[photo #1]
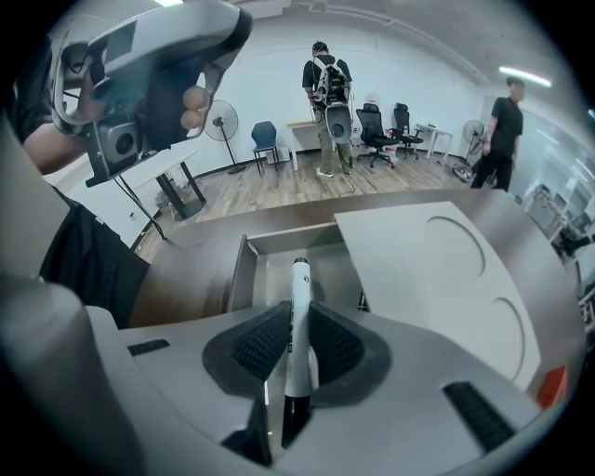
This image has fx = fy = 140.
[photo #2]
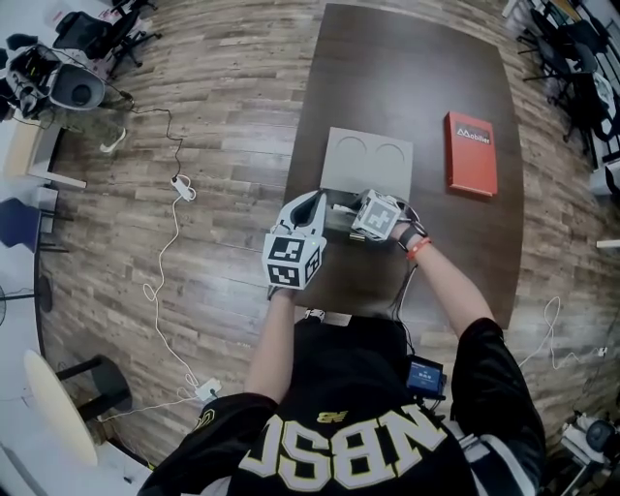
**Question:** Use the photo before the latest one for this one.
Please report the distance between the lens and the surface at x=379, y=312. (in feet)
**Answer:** 0.3 feet

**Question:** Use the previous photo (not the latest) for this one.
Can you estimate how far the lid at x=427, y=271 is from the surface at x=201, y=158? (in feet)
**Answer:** 13.1 feet

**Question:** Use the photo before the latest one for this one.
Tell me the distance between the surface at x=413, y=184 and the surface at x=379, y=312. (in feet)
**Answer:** 7.6 feet

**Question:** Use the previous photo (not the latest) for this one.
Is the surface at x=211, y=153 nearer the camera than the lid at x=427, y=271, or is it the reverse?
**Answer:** the lid at x=427, y=271

